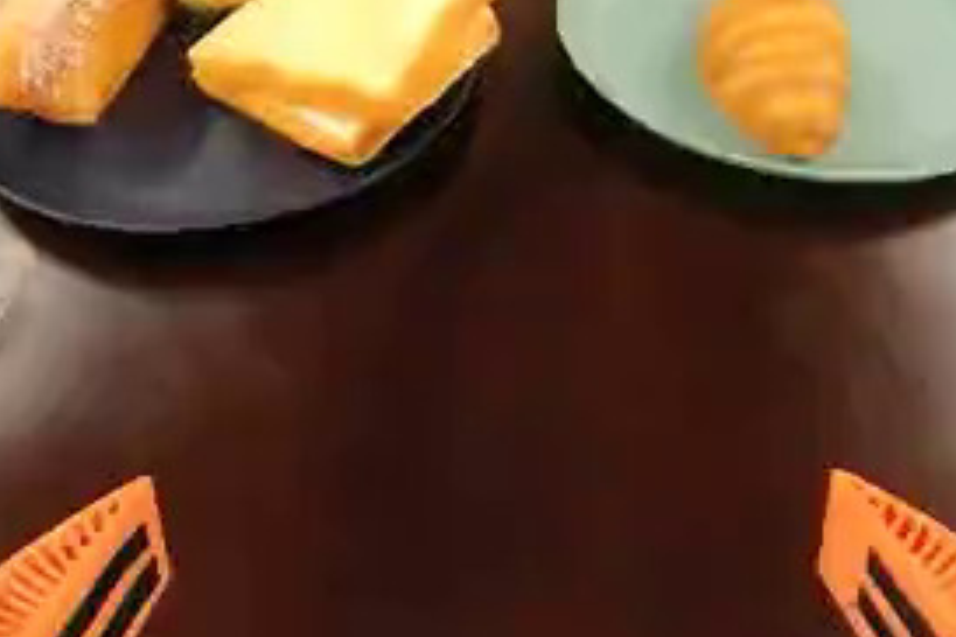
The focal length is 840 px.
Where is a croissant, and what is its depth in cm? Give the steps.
Pixel: (772, 61)
Edges: (698, 57), (849, 57)
Apparent span = 849 - 698 = 151 px
Physical span: about 6.8 cm
Distance = focal length * physical span / apparent span = 840 * 6.8 / 151 = 37.8 cm
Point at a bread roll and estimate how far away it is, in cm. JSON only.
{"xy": [68, 22], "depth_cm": 38.1}
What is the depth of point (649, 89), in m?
0.41
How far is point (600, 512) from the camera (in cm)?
27.4
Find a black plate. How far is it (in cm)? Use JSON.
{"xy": [152, 194], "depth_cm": 37.0}
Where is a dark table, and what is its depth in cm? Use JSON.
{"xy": [495, 481], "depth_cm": 28.2}
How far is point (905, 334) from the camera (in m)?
0.32
